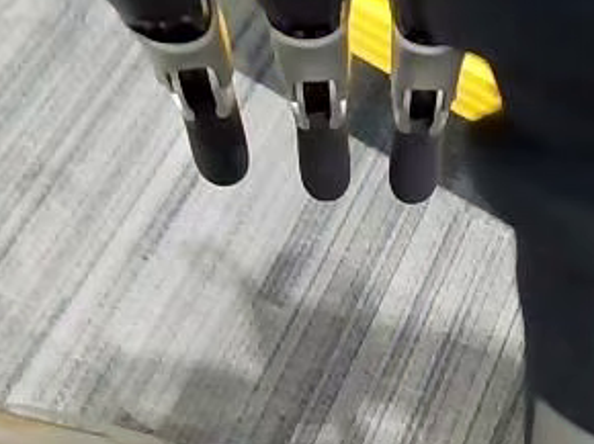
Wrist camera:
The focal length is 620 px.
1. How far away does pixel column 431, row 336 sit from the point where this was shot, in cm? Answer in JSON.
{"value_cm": 54.6}
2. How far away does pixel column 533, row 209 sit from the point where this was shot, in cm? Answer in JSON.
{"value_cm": 6.4}
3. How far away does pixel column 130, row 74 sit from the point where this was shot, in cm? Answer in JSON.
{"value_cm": 66.3}
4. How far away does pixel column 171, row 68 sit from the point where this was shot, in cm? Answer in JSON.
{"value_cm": 15.1}
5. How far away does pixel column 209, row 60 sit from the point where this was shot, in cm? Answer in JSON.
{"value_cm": 15.2}
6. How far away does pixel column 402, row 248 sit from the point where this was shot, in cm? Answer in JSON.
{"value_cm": 58.2}
